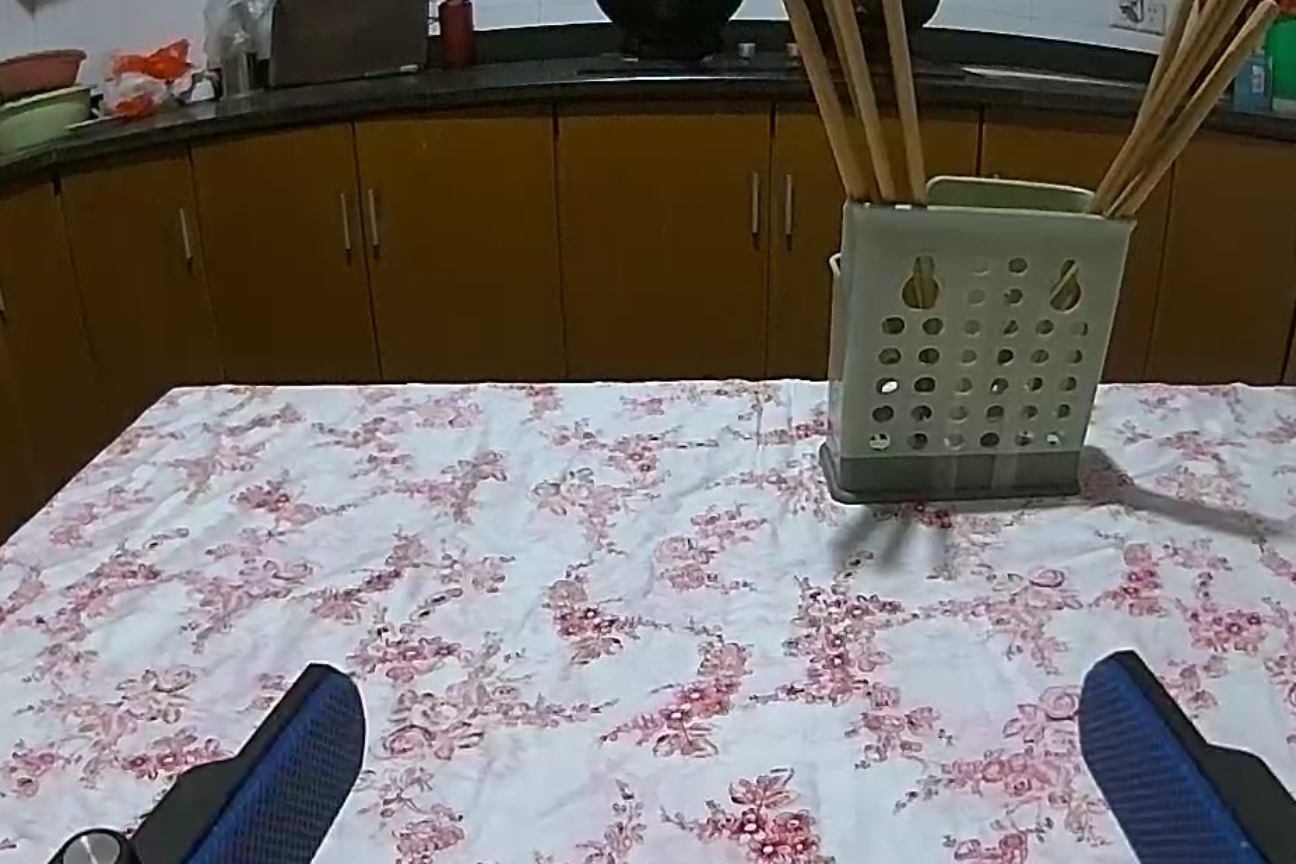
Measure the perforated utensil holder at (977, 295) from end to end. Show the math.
Actual span ≈ 15.6 cm
Edges: (965, 499), (989, 179)
Span in pixels = √((989 − 965)² + (499 − 179)²) = 321 px
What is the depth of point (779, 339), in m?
1.617
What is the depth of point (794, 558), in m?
0.365
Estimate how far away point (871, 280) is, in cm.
35.8
